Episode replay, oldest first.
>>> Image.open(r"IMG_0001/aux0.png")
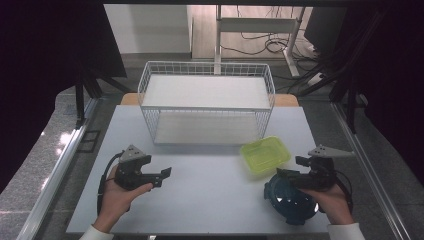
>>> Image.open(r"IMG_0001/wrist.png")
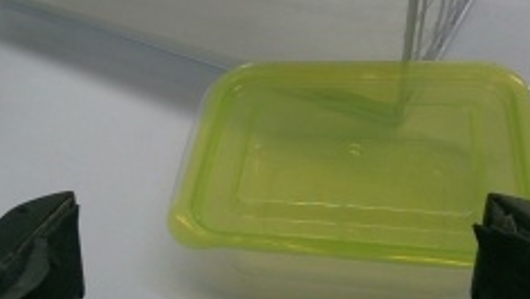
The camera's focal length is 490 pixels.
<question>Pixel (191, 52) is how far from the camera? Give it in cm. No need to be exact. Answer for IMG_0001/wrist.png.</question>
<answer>35 cm</answer>
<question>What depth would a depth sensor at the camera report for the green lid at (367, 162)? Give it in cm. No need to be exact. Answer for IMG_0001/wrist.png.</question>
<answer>23 cm</answer>
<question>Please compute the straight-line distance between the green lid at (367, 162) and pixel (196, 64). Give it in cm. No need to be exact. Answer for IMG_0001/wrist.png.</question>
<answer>17 cm</answer>
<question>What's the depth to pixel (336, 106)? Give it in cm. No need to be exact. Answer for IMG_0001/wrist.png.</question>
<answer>25 cm</answer>
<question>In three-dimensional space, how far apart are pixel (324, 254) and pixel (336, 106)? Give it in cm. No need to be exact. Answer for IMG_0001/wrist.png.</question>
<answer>9 cm</answer>
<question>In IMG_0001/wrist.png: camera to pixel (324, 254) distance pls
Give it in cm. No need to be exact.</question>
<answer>19 cm</answer>
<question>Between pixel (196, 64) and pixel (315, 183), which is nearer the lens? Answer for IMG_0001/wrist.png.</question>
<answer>pixel (315, 183)</answer>
